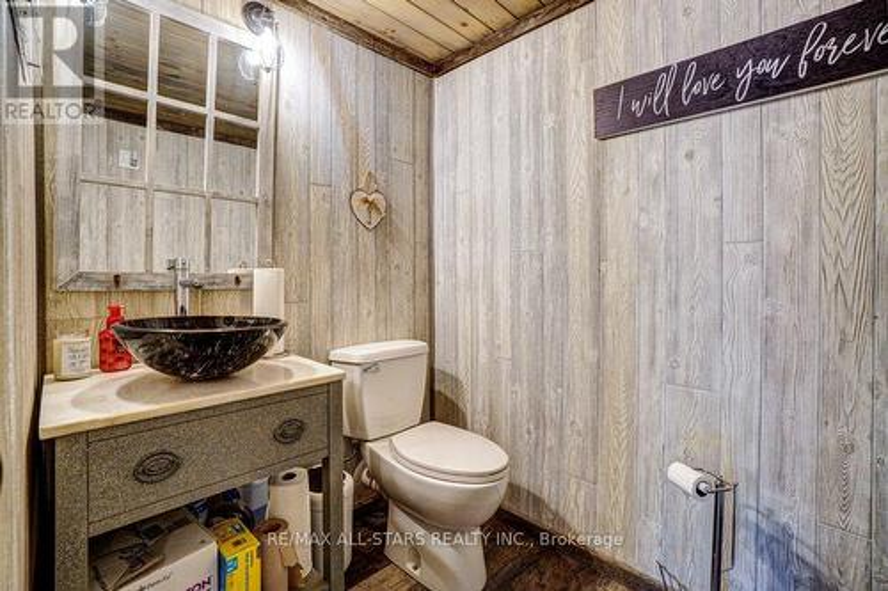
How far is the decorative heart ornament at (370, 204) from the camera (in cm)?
192.2
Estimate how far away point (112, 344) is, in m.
1.220
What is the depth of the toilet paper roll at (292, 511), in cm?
138.9
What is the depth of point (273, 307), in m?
1.449
